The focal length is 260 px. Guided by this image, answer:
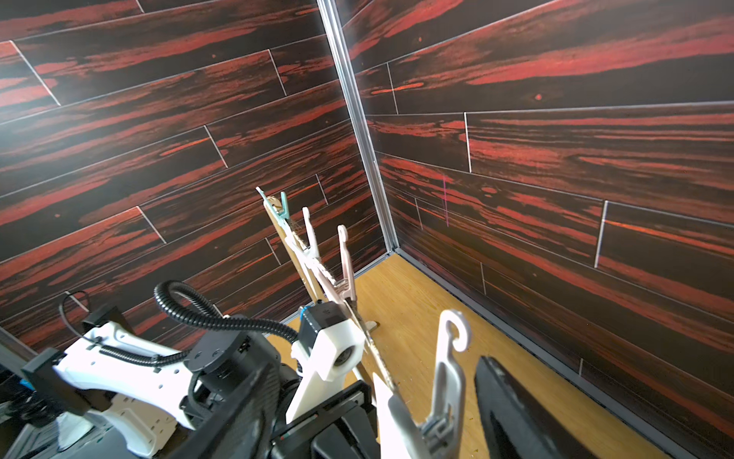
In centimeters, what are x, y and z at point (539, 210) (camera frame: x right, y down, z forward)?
(28.6, -2.7, 43.5)

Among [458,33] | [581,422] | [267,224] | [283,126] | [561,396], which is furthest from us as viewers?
[267,224]

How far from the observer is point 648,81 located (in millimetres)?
264

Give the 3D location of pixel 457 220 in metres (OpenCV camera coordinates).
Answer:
(0.217, -0.015, 0.648)

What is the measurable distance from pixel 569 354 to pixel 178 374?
0.681 metres

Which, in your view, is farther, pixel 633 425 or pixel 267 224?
pixel 267 224

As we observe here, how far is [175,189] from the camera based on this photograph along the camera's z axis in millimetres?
692

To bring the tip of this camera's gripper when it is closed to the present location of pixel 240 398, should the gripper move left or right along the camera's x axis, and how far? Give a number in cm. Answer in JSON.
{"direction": "left", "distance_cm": 3.7}

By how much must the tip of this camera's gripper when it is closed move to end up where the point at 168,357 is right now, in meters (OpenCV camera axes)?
(-0.249, 0.098, 0.218)

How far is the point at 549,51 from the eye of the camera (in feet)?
1.060

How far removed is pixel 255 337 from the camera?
0.823 ft

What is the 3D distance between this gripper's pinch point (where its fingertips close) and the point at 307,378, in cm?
13.1

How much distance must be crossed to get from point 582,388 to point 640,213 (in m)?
0.380

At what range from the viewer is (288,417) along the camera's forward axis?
0.208 metres

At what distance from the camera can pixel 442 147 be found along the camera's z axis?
0.574 m

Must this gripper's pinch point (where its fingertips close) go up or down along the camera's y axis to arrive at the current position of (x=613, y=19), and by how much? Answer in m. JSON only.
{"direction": "up", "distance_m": 0.252}

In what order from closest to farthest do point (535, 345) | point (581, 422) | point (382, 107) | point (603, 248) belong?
point (603, 248) → point (581, 422) → point (535, 345) → point (382, 107)

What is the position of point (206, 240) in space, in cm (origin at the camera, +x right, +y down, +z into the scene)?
(-49.2, 3.5, 76.5)

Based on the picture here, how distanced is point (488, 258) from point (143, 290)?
0.937 m

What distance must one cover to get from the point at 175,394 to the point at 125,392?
0.068 meters

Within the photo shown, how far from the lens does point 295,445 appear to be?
18.5 cm

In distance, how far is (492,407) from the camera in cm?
7.5

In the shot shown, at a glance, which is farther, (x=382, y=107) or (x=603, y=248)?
(x=382, y=107)

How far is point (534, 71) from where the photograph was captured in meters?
0.348

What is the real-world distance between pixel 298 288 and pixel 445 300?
53.6 centimetres

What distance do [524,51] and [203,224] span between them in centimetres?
83.4

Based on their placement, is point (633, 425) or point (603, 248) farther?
point (633, 425)
